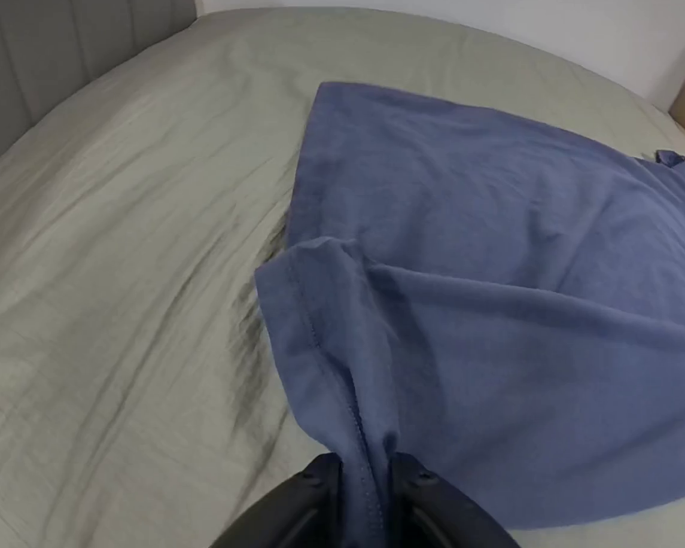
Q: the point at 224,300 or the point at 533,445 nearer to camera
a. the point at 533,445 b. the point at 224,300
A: a
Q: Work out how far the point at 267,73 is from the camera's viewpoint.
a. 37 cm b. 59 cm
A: a
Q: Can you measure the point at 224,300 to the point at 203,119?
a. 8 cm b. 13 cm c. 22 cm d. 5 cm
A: c
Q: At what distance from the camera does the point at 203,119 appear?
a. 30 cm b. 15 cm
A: a
